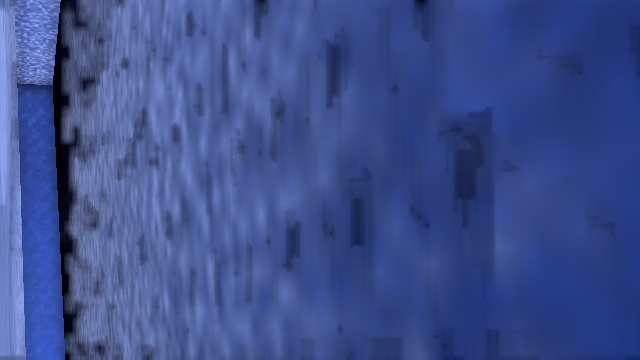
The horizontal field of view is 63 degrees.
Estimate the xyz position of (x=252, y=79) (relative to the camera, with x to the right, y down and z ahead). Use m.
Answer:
(-0.022, -0.033, 0.171)

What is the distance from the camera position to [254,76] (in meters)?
0.170

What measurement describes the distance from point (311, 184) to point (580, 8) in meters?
0.081

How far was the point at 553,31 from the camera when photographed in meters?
0.075

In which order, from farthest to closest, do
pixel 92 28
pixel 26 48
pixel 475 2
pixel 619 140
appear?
pixel 26 48
pixel 92 28
pixel 475 2
pixel 619 140

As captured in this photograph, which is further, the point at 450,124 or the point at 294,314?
the point at 294,314

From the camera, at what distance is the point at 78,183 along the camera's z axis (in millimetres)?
714

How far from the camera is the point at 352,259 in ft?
0.400

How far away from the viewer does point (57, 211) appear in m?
1.137

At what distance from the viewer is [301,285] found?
145 millimetres

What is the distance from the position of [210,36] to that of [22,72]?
1.107 m

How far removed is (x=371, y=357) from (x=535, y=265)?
5.1cm

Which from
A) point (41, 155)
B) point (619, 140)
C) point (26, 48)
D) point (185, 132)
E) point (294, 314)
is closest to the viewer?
point (619, 140)

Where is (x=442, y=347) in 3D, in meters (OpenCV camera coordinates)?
(0.022, 0.031, 0.096)

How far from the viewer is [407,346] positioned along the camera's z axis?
0.345 feet

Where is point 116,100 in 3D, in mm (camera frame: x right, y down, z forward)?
(-160, -63, 414)

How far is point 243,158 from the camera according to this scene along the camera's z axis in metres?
0.180

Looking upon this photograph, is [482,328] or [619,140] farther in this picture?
[482,328]

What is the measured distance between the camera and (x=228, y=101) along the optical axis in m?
0.192

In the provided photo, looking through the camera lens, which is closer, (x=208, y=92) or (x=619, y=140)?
(x=619, y=140)

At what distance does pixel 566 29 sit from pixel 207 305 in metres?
0.184

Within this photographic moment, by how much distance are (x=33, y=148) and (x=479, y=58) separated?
1247 mm
